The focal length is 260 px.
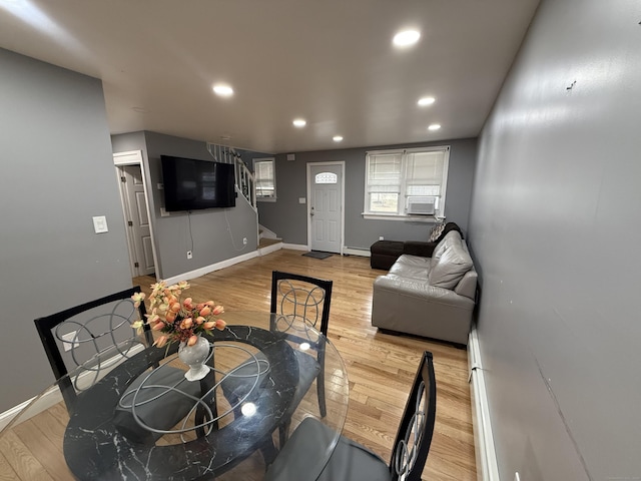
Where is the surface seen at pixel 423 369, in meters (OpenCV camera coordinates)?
(0.36, 0.45, 0.91)

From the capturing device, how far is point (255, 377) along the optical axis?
50.2 inches

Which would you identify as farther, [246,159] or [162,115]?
[246,159]

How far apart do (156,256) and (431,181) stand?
496 centimetres

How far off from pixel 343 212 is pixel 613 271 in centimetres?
527

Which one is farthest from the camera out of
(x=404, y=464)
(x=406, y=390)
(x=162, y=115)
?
(x=162, y=115)

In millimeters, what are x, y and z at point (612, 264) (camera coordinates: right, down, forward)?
(629, 51, 557)

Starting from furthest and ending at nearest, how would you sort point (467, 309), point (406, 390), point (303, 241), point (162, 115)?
point (303, 241)
point (162, 115)
point (467, 309)
point (406, 390)

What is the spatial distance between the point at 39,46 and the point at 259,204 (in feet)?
17.1

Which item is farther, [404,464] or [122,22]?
[122,22]

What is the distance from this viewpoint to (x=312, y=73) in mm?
1950

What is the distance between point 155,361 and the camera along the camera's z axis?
1.44 meters

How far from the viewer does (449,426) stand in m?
1.69

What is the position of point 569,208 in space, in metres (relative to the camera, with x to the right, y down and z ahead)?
(0.75, -0.10, 0.78)

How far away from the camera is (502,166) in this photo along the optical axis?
1.92m

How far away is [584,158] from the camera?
28.1 inches

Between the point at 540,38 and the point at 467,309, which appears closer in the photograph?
the point at 540,38

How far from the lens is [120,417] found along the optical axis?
3.41 feet

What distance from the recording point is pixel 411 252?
174 inches

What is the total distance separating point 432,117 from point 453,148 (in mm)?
1837

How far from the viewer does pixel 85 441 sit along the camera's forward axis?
93cm

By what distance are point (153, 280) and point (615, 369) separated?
5.21 metres

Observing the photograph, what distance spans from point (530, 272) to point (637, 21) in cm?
82
